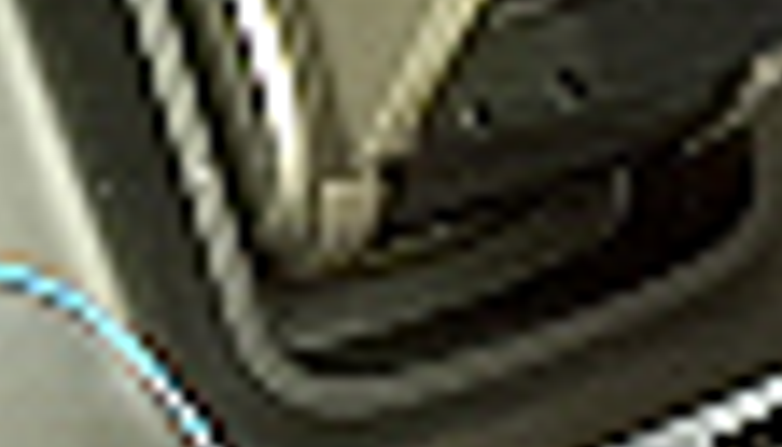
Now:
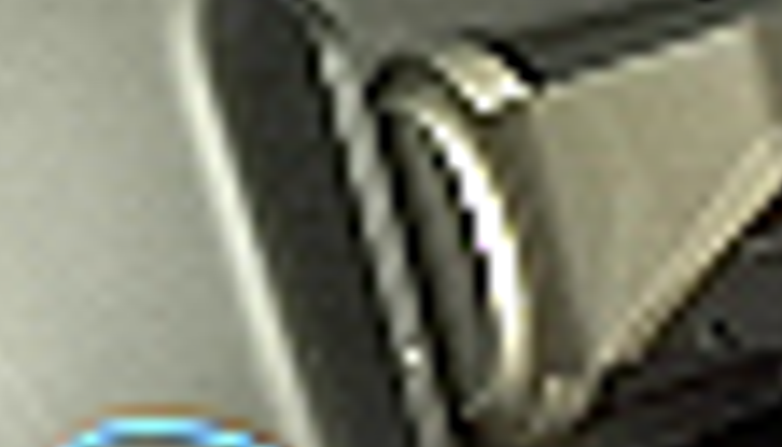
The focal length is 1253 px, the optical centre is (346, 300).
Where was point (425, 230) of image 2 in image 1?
[206, 49]
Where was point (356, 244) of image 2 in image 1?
[134, 62]
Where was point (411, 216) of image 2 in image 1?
[188, 30]
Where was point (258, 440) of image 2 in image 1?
[44, 273]
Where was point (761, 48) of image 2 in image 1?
out of view
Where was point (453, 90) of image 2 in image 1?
out of view
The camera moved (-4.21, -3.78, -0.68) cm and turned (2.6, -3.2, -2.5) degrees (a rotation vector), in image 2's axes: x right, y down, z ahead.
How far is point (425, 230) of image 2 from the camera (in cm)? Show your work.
Same point in image 1: (206, 49)
Lens distortion: small
With the camera's turn undone = (206, 49) rotated by (-2.6, 3.2, 2.5) degrees = (287, 104)
Parallax in x = 287 − 425 = -138 px
Pixels from centre = 287 − 346 = -59 px
Depth = (focal length × move right − pixels from centre × move ahead) ÷ parallax = (1253 × (-4.21) − (-59) × (-0.68)) ÷ (-138) = (-5275.13 − 40.12) ÷ (-138) = -5315.25 ÷ (-138) = 38.5 cm
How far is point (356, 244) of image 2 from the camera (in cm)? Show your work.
Same point in image 1: (134, 62)
Lens distortion: small
With the camera's turn undone = (134, 62) rotated by (-2.6, 3.2, 2.5) degrees = (216, 115)
Parallax in x = 216 − 356 = -140 px
Pixels from centre = 216 − 346 = -130 px
Depth = (focal length × move right − pixels from centre × move ahead) ÷ parallax = (1253 × (-4.21) − (-130) × (-0.68)) ÷ (-140) = (-5275.13 − 88.4) ÷ (-140) = -5363.53 ÷ (-140) = 38.3 cm
